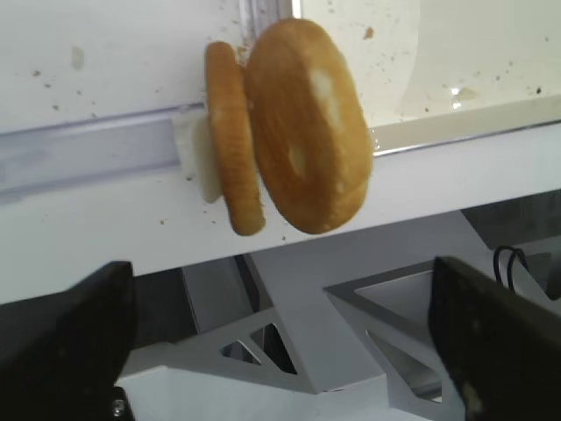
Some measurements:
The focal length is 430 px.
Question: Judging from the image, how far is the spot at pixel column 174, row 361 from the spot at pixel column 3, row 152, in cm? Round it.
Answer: 16 cm

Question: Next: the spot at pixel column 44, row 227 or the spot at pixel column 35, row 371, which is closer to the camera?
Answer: The spot at pixel column 35, row 371

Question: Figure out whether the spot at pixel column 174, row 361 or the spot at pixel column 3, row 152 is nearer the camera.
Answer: The spot at pixel column 3, row 152

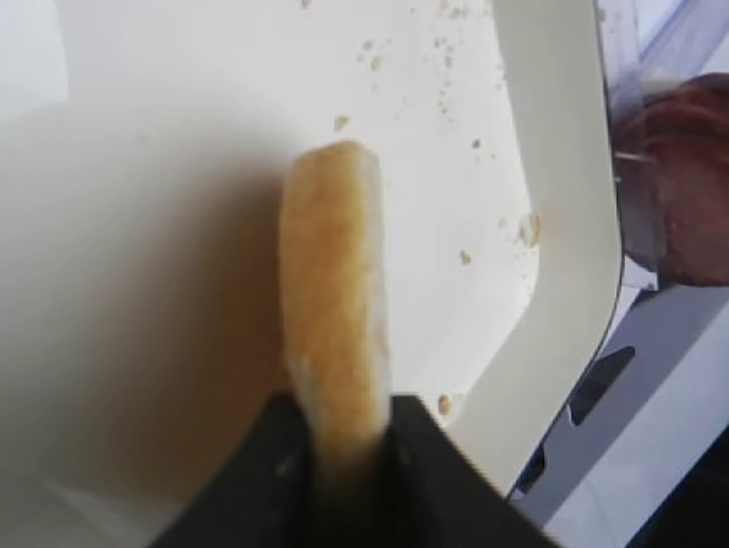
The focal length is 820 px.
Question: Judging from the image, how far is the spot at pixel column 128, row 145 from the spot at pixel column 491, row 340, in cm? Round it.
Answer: 15 cm

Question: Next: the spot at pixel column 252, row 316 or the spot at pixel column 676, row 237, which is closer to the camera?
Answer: The spot at pixel column 252, row 316

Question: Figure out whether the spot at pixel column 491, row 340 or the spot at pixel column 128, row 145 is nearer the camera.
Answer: The spot at pixel column 128, row 145

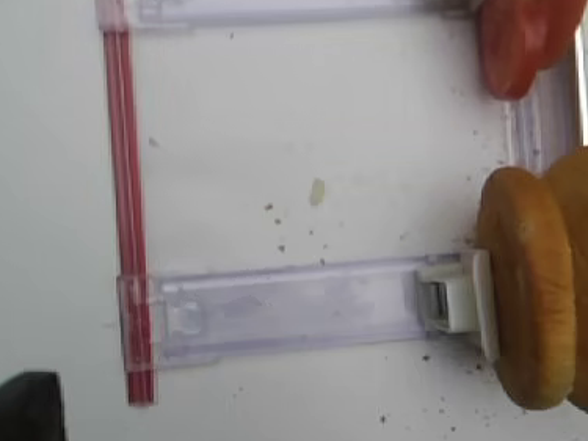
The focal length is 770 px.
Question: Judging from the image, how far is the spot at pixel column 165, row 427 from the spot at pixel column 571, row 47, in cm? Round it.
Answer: 23 cm

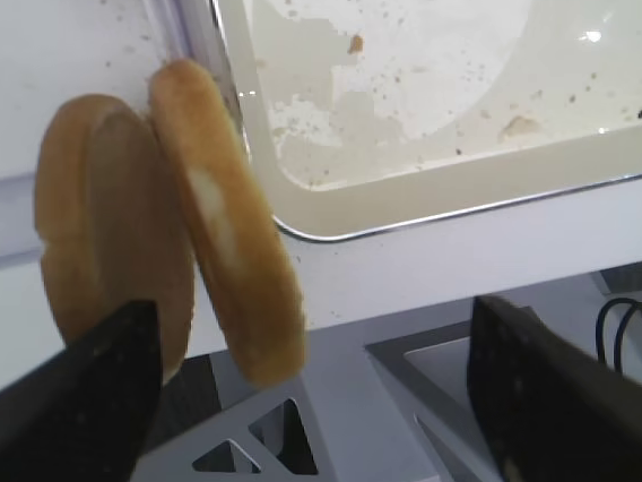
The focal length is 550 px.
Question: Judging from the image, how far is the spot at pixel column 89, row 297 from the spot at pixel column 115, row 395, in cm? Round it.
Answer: 4 cm

